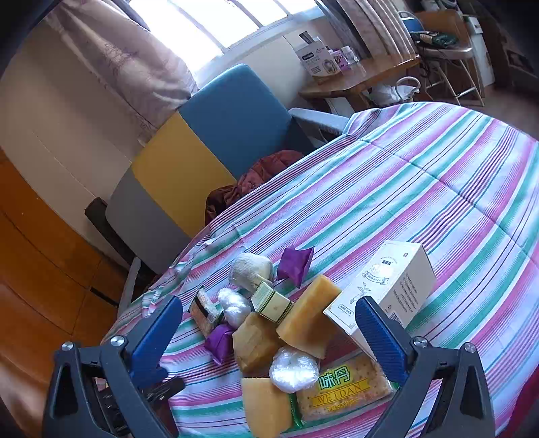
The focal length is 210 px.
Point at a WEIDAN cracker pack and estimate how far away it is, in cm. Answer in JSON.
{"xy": [344, 391], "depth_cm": 14.0}
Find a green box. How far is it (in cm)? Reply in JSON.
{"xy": [273, 303], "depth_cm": 21.4}
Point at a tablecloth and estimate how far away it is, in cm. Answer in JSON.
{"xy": [438, 189], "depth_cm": 21.3}
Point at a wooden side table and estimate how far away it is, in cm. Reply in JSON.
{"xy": [360, 77], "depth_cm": 58.7}
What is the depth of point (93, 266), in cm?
114.1
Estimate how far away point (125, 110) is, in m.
0.760
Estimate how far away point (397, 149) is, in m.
0.304
